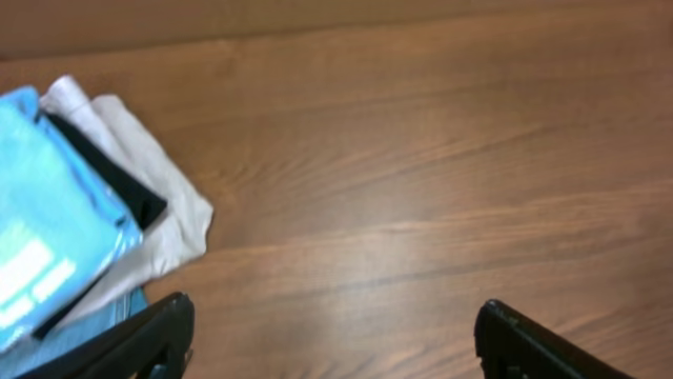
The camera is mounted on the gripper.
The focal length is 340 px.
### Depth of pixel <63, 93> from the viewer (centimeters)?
42.2 centimeters

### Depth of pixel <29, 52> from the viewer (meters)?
0.569 meters

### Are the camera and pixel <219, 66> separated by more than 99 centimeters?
No

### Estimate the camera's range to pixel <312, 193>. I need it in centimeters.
49.4 centimeters

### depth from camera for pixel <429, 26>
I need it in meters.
0.621 meters

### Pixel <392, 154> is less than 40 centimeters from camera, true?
No

